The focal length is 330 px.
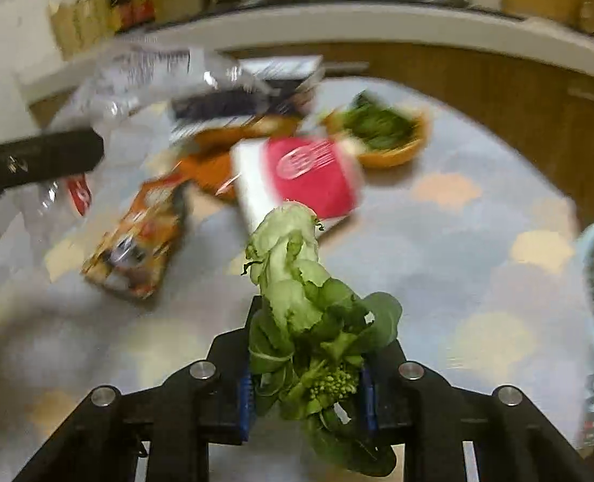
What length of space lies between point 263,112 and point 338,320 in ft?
0.755

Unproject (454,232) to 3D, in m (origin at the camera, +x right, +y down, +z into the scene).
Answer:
(0.112, -0.005, 0.217)

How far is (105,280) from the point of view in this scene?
216 millimetres

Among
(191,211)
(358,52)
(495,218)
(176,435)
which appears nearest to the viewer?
(176,435)

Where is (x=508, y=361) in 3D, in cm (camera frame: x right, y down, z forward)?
(11.7, 6.8, 14.9)

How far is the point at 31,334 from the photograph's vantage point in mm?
194

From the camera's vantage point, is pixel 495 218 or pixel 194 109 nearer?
pixel 495 218

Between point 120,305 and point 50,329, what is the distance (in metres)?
0.071

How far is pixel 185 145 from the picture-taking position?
341 millimetres

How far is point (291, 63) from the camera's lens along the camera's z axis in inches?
10.34

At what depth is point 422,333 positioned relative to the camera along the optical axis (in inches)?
6.73

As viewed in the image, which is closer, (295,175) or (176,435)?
(176,435)

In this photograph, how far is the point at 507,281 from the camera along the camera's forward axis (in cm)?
18.3

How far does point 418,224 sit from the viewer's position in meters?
0.226

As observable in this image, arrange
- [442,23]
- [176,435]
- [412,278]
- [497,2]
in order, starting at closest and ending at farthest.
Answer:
[176,435] → [412,278] → [442,23] → [497,2]

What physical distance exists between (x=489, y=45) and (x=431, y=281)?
42.6cm

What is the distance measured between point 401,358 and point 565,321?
0.537ft

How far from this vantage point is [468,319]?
172 mm

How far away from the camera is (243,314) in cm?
19.5

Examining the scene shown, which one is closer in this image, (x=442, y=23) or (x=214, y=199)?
(x=214, y=199)

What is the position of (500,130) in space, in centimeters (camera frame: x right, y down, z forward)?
(36.1, -19.4, 48.6)

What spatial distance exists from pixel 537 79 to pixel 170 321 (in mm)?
611
